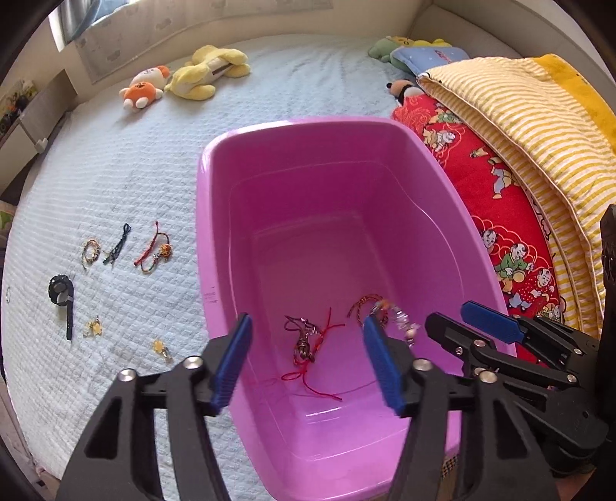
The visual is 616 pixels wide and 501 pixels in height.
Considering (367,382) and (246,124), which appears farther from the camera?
(246,124)

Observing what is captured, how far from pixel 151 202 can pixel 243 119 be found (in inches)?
11.15

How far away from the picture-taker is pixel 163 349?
0.955 feet

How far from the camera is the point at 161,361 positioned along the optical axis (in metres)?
0.29

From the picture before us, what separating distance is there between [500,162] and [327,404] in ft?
1.37

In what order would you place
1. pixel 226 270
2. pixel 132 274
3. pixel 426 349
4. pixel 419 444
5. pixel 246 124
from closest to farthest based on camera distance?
1. pixel 419 444
2. pixel 226 270
3. pixel 426 349
4. pixel 132 274
5. pixel 246 124

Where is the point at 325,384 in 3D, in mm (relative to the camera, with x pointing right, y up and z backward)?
(24, -181, -303)

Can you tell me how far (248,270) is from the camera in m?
0.31

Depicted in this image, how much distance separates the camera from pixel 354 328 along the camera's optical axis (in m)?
0.34

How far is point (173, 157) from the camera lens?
42.1cm

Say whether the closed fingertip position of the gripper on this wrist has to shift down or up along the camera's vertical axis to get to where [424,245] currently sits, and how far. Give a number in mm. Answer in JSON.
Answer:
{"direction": "up", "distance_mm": 51}

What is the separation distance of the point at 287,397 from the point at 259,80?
0.77m

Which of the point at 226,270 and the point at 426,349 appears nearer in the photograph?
the point at 226,270

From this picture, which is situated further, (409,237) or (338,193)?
(338,193)

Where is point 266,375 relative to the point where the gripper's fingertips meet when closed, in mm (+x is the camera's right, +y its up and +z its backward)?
(-44, -90, -95)

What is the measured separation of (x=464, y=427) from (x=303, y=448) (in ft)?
0.65

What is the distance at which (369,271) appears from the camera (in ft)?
1.21

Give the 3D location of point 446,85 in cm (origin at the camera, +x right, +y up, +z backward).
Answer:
(21.2, 26.5, -24.4)

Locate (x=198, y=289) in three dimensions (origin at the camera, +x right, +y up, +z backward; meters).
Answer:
(-0.170, -0.048, -0.335)

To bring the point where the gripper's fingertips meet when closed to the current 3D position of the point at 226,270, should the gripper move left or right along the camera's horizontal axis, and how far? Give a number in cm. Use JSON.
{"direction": "left", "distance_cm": 7.0}

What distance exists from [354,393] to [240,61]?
861 millimetres

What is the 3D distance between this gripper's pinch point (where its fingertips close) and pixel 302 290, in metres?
0.22

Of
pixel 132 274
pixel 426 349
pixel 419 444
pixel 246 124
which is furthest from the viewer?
pixel 246 124

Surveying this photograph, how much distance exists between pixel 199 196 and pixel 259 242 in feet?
0.61

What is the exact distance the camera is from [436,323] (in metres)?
0.13

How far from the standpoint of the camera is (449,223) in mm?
225

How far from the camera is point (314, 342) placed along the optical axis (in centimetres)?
32.3
